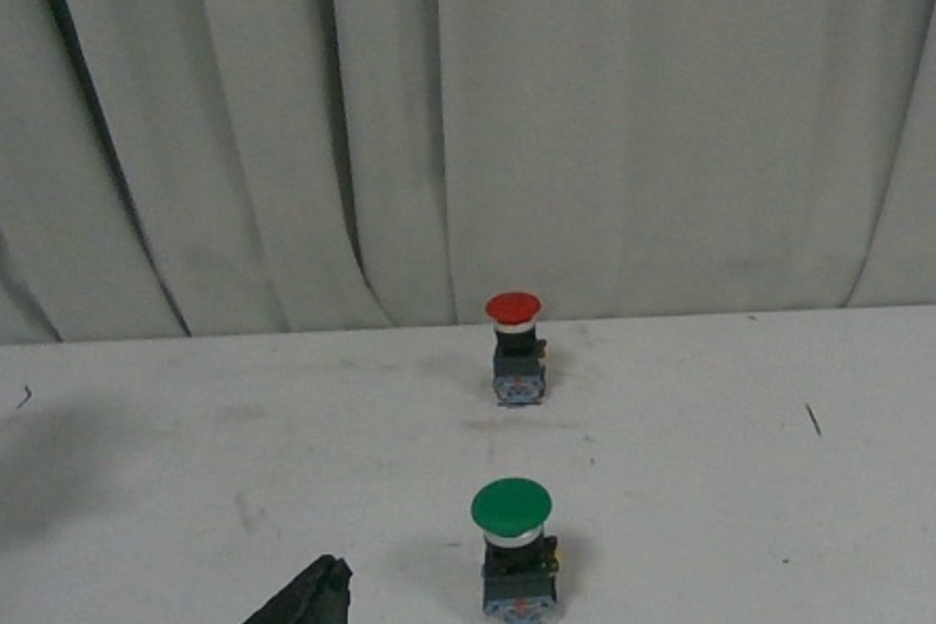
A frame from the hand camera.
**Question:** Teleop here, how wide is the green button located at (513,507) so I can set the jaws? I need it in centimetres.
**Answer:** 3.7 centimetres

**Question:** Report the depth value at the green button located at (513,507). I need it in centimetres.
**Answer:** 39.1 centimetres

